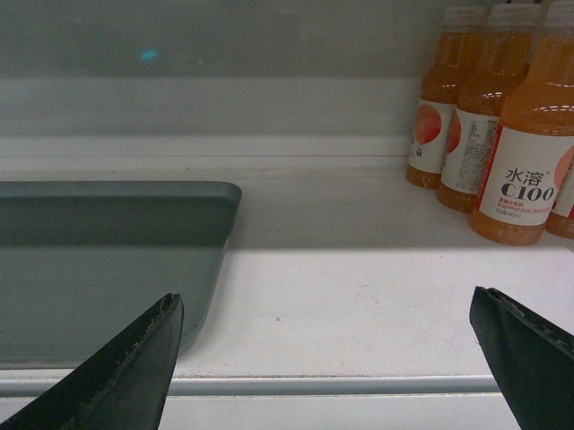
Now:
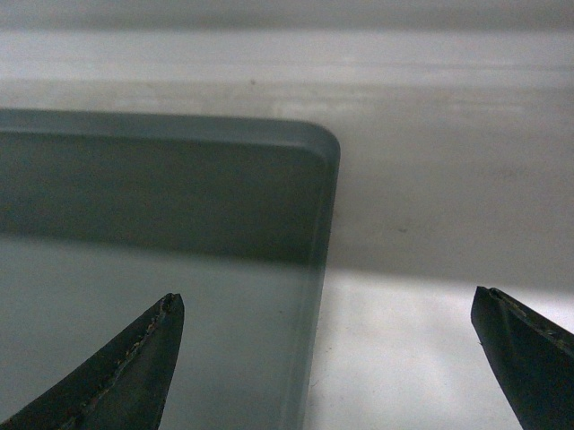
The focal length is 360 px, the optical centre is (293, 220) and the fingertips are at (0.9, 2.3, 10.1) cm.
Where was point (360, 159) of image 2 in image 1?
[255, 201]
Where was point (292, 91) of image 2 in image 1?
[215, 173]
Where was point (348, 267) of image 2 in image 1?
[244, 246]
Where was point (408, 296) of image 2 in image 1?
[279, 256]
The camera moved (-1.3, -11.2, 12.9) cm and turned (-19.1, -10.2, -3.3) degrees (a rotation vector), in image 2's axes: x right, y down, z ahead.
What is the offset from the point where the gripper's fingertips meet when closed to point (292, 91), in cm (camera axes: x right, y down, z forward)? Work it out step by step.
Match in image 1: (215, 173)
Lens distortion: small
Corrected for the turn = (215, 173) rotated by (19.1, 10.2, 3.3) degrees = (283, 40)
Disparity in y = 40 - 91 = -51 px
Pixels from centre = 40 - 220 = -180 px
Depth = (focal length * move down - pixels from centre * move ahead) / disparity = (360 * (-11.2) - (-180) * 12.9) / (-51) = (-4032 - (-2322)) / (-51) = -1710 / (-51) = 33.5 cm
Right of the camera = (x - centre x) * depth / focal length = (292 - 293) * 33.5 / 360 = -0.1 cm
Down from the camera = (y - centre y) * depth / focal length = (91 - 220) * 33.5 / 360 = -12.0 cm
Offset = (right, down, depth) - fingertips = (-0.1, -12.0, 33.5) - (0.9, 2.3, 10.1) = (-1.0, -14.3, 23.4) cm
Between the fingers? no
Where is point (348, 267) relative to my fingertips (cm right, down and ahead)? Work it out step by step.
Match in image 1: (244, 246)
Lens distortion: small
Corrected for the turn = (244, 246) rotated by (19.1, 10.2, 3.3) degrees = (311, 123)
Disparity in y = 123 - 267 = -144 px
Pixels from centre = 123 - 220 = -97 px
Depth = (focal length * move down - pixels from centre * move ahead) / disparity = (360 * (-11.2) - (-97) * 12.9) / (-144) = (-4032 - (-1251.3)) / (-144) = -2780.7 / (-144) = 19.3 cm
Right of the camera = (x - centre x) * depth / focal length = (348 - 293) * 19.3 / 360 = 2.9 cm
Down from the camera = (y - centre y) * depth / focal length = (267 - 220) * 19.3 / 360 = 2.5 cm
Offset = (right, down, depth) - fingertips = (2.9, 2.5, 19.3) - (0.9, 2.3, 10.1) = (2.0, 0.2, 9.2) cm
Between the fingers? no
